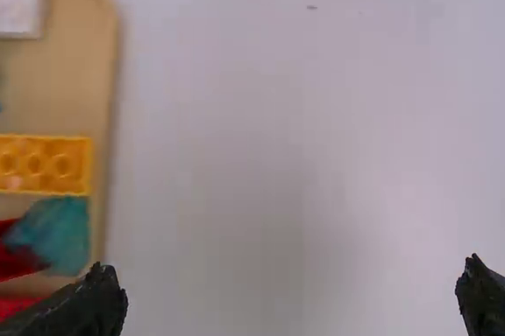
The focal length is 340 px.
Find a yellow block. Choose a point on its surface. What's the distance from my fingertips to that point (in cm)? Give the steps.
Where the fingertips would meet: pixel (284, 284), depth ≈ 9.5 cm
Yellow block: pixel (44, 165), depth ≈ 18.4 cm
Forward = object depth - fingertip depth = 18.4 - 9.5 = 8.9 cm
Right of the fingertips ≈ -13.0 cm
Down from the fingertips ≈ -3.2 cm
Total distance = √(forward² + right² + down²) = √(8.9² + (-13.0)² + (-3.2)²) = 16.1 cm
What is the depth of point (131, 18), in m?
0.22
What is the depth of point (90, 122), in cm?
20.7
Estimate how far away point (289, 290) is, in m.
0.19
